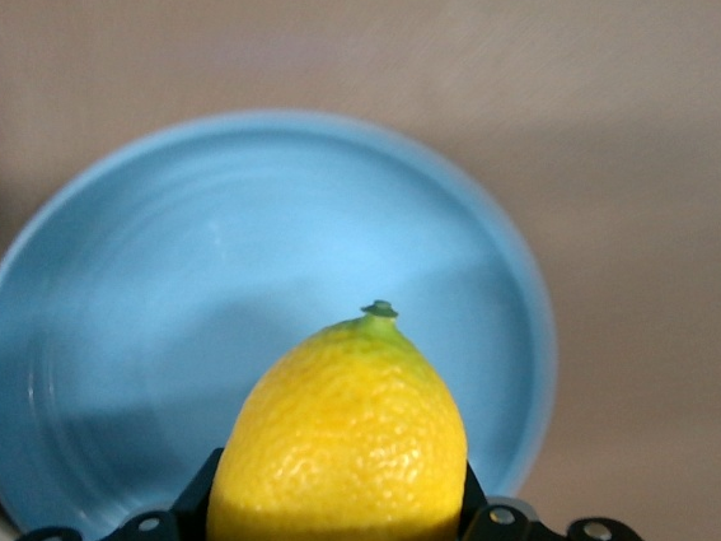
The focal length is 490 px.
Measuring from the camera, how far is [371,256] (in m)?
0.19

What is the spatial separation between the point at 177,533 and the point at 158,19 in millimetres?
155

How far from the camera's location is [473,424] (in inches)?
8.31

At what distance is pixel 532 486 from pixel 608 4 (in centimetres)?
21.5

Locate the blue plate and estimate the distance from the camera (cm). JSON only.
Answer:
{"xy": [214, 283], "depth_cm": 18.2}

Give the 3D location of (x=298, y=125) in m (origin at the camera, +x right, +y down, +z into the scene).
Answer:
(-0.022, -0.052, 0.178)

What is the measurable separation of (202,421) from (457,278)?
0.378 feet

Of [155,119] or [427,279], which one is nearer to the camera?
[155,119]

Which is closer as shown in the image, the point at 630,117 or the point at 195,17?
the point at 195,17

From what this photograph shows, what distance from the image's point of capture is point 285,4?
0.17 metres

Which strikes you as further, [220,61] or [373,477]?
[220,61]

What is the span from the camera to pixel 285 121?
0.18 meters

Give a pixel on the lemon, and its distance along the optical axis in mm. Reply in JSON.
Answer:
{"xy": [336, 448], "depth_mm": 98}

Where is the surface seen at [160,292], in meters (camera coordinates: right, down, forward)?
(-0.072, 0.008, 0.178)

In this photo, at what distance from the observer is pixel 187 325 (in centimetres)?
18.3

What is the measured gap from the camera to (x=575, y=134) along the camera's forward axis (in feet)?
0.64

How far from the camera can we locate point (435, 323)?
0.650 feet

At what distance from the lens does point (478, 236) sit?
0.626ft

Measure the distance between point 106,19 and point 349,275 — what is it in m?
0.12
